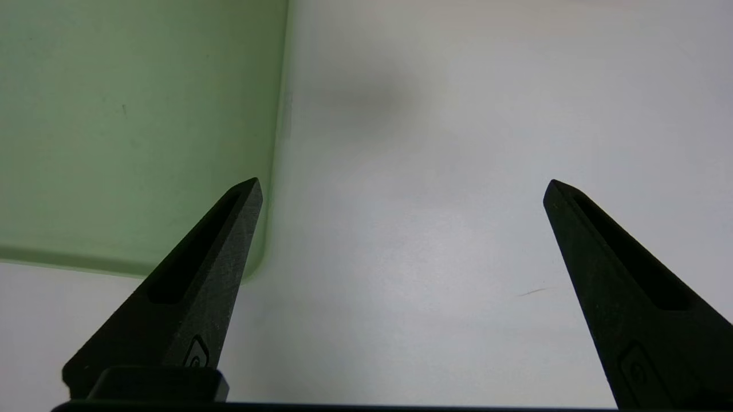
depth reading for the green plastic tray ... 253 millimetres
